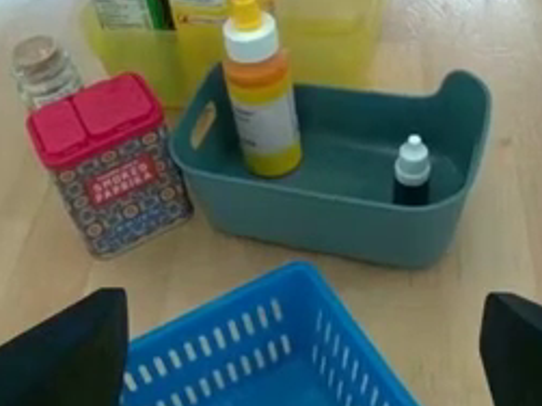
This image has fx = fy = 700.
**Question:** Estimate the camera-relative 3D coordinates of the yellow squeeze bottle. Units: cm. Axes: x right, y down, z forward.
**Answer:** (1.0, -7.0, 35.8)

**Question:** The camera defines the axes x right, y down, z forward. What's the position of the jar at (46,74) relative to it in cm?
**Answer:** (-12.1, -7.9, 44.3)

